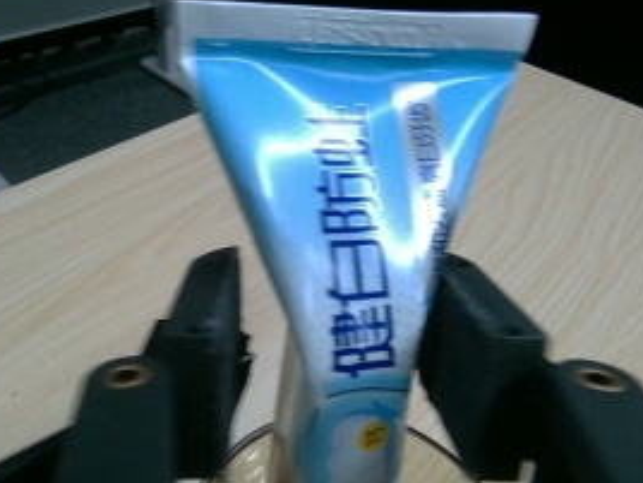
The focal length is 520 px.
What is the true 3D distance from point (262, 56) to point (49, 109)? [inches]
70.6 in
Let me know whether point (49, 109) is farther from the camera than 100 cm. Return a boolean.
True
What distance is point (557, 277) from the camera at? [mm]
Roughly 340 mm from the viewpoint.
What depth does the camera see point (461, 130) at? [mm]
Close to 87 mm.
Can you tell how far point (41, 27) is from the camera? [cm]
Estimated at 145.9 cm.
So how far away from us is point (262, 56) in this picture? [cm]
Somewhere near 8.3 cm.
